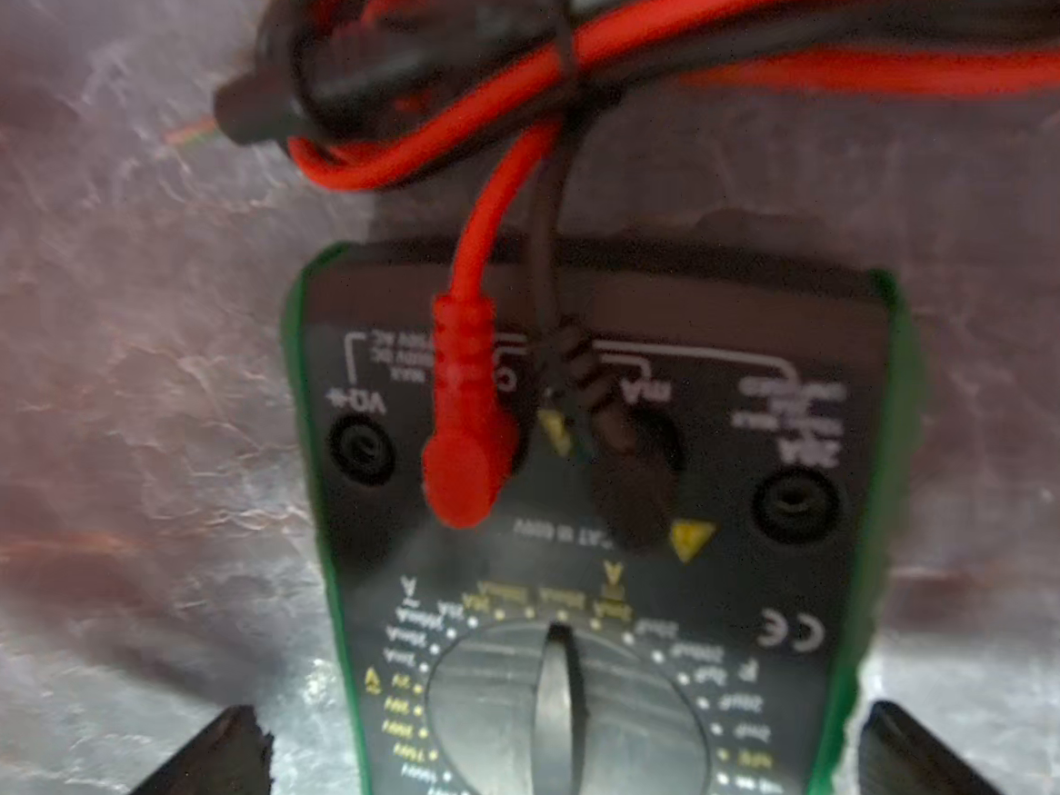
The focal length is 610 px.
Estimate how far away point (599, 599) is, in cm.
8.5
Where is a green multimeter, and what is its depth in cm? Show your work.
Pixel: (602, 703)
Opposite edges: (329, 596), (877, 596)
Size in pixels = 877 − 329 = 548 px
Actual size ≈ 8.0 cm
Depth = focal length × actual size / size in pixels = 610 × 8.0 / 548 = 8.9 cm
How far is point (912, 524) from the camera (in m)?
0.095
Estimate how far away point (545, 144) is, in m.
0.077
